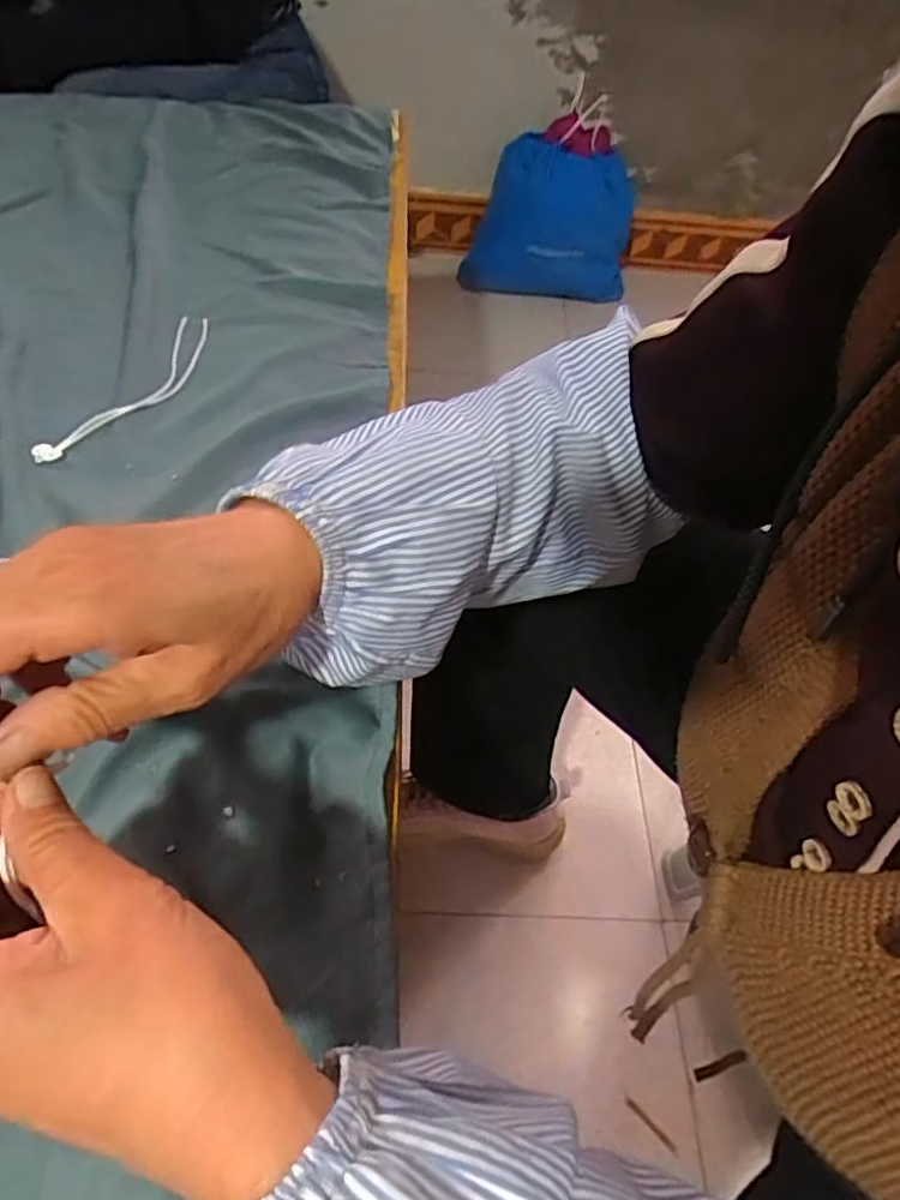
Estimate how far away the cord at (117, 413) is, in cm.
52.8
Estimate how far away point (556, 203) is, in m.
1.514
